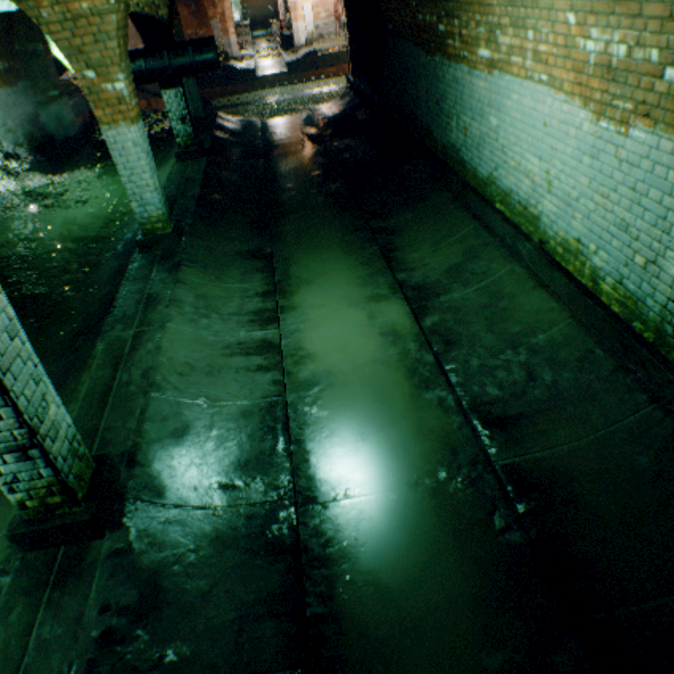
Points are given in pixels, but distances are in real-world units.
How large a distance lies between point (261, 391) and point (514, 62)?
4507 millimetres

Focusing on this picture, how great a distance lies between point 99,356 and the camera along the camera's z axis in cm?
553

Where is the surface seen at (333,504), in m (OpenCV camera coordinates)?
(-0.04, 1.39, 4.23)

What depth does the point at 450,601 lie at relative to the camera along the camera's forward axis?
351 centimetres

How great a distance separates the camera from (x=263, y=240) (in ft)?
27.5

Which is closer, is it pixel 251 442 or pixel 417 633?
pixel 417 633

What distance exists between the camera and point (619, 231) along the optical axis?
14.6 ft

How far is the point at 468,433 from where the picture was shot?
4.70m

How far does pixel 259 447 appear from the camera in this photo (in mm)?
4639

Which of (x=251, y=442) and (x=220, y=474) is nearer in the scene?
(x=220, y=474)

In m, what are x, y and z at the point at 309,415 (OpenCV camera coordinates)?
(-0.29, 0.79, 5.11)

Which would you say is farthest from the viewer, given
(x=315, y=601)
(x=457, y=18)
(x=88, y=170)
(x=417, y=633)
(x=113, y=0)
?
(x=88, y=170)

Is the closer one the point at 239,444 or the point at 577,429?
the point at 577,429

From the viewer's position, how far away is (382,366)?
561 cm

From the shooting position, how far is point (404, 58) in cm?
985

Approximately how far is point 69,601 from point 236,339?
331 centimetres

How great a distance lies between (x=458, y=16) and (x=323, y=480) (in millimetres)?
6235

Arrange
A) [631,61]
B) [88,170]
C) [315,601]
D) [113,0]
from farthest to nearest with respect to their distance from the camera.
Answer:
[88,170] > [113,0] > [631,61] > [315,601]

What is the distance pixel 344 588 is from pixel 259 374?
8.17 ft

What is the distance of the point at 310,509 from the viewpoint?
4213 mm

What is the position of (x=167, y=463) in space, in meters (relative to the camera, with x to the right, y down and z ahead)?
(-1.47, 1.09, 4.32)

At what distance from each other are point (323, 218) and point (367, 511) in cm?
617

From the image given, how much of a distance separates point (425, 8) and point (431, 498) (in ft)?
24.7
